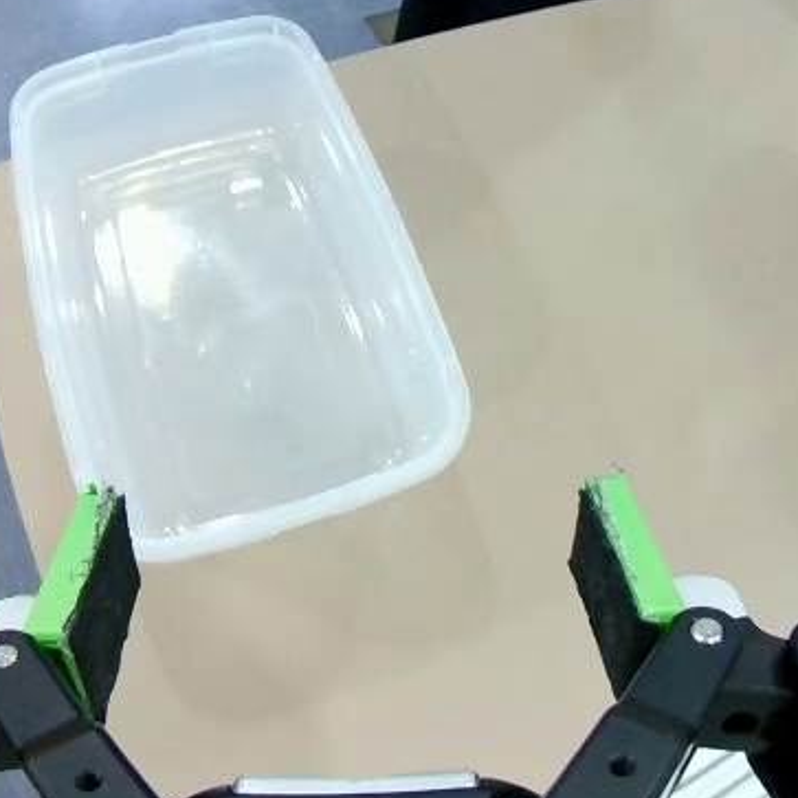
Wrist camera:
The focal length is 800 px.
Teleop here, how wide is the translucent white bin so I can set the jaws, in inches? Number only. 8.4
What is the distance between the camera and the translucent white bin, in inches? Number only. 20.8
